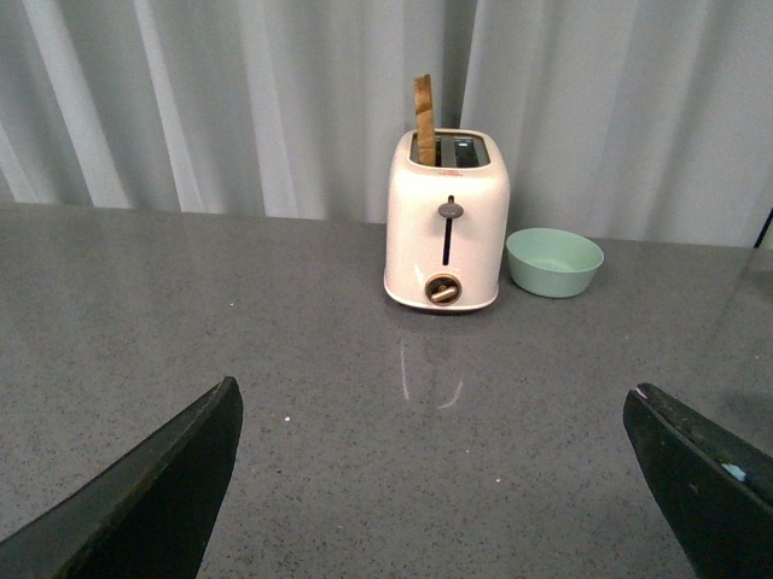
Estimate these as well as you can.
Query: The brown slice is the goal: which vertical direction on screen gets the smooth pale green bowl at (553, 274) there?
Result: Up
Query: Does the width of the cream toaster exceed 20 cm?
Result: No
Query: With respect to the cream toaster at (447, 214), what is the relative position of the brown slice at (423, 83) along the camera's left/right, up/down and forward/back axes? Report lengths in cm.
Result: Left: 1.9 cm, up: 15.0 cm and forward: 5.2 cm
Query: In this image, would the brown slice be right or left of the smooth pale green bowl at (553, 274)?
Result: Left
Query: Is the smooth pale green bowl at (553, 274) over 20 cm across?
Result: No
